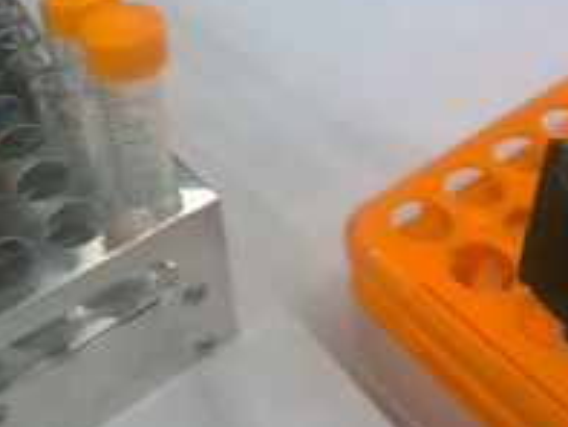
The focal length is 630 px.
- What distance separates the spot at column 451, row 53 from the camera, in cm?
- Estimated at 34.2 centimetres.
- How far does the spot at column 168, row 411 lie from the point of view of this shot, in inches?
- 8.4 inches or so.
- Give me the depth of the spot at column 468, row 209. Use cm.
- 20.5 centimetres from the camera.
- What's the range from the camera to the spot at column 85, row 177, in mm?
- It's about 187 millimetres away.
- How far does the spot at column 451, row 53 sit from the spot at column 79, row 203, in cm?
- 23.3 centimetres
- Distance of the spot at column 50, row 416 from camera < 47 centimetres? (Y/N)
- Y
